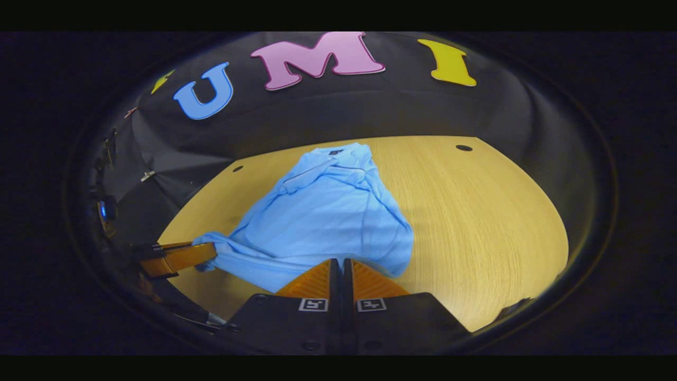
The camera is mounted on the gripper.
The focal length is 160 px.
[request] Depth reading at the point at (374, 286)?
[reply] That's 3.7 inches.
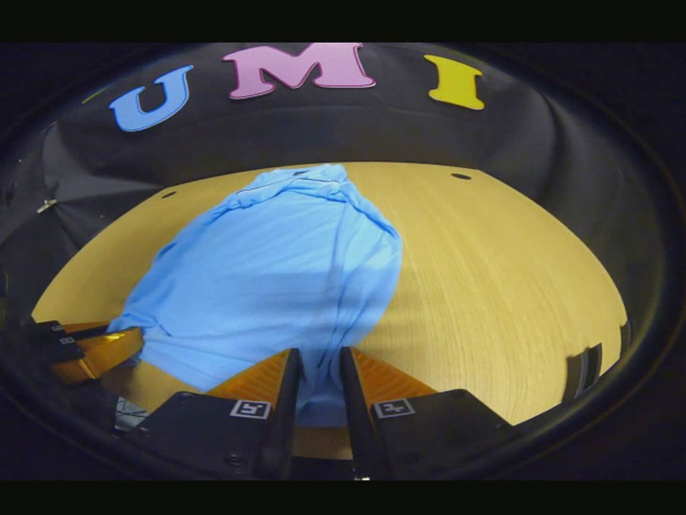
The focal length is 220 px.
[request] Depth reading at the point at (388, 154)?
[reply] That's 23.9 inches.
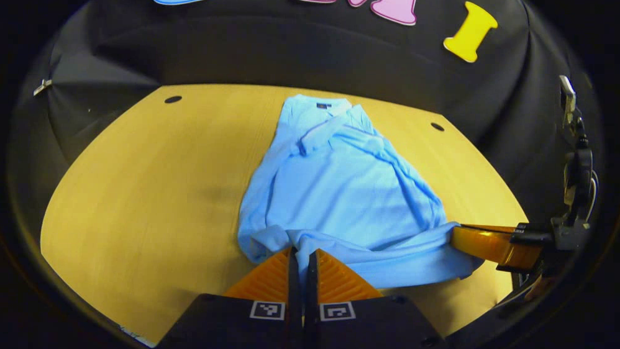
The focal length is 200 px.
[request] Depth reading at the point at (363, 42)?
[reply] That's 16.3 inches.
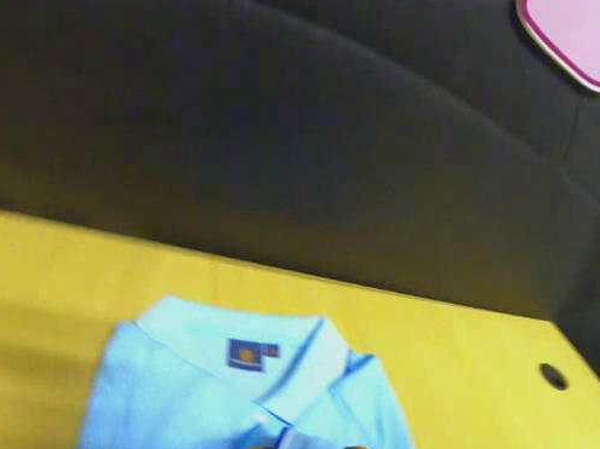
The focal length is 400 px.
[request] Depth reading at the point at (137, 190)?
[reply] That's 11.2 inches.
